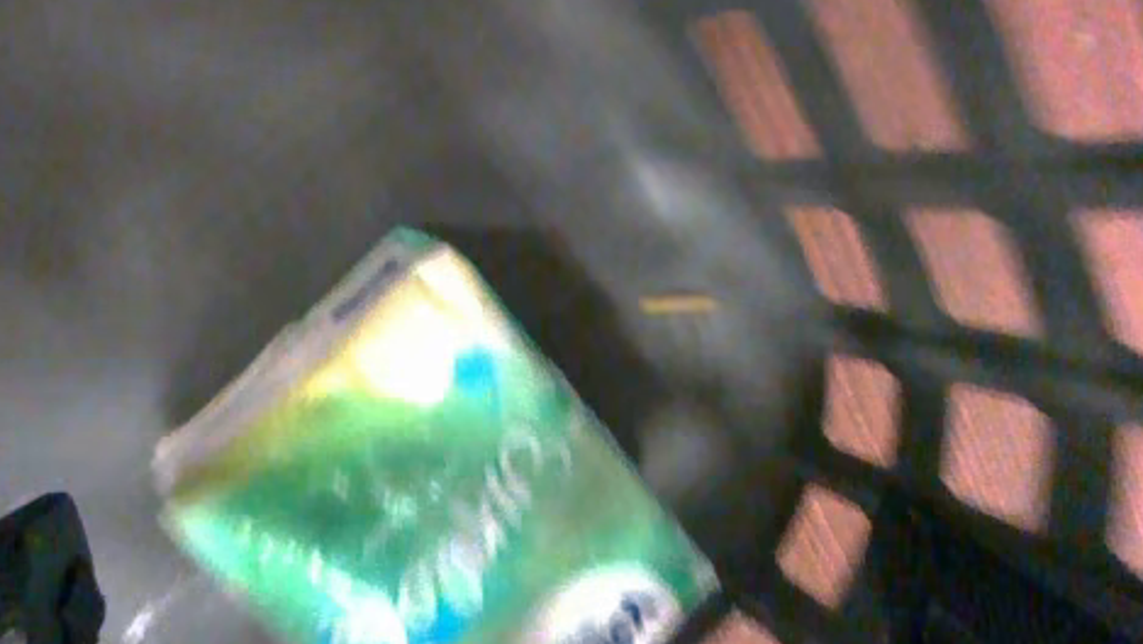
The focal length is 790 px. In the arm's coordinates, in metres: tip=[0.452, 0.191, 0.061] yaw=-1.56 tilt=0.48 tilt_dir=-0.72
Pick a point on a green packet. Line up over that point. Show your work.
Green packet: at (410, 498)
Spot straight below the gripper: (460, 507)
Gap right in the picture ~ -0.007 m
Gap up in the picture ~ 0.002 m
Picture right, in the arm's axes = (cos(yaw), sin(yaw)) = (cos(-1.56), sin(-1.56)) = (0.011, -1.000)
Picture up, in the arm's axes = (-sin(yaw), cos(yaw)) = (1.000, 0.011)
Move = gap right * picture right + gap up * picture up = -0.007 * (0.011, -1.000) + 0.002 * (1.000, 0.011) = (0.002, 0.007) m
New position = tip + move = (0.452, 0.191) + (0.002, 0.007) = (0.454, 0.198) m
Length of the move = sqrt(0.002**2 + 0.007**2) = 0.007 m
Lined up already (within 0.02 m)? 0.007 < 0.02, so yes
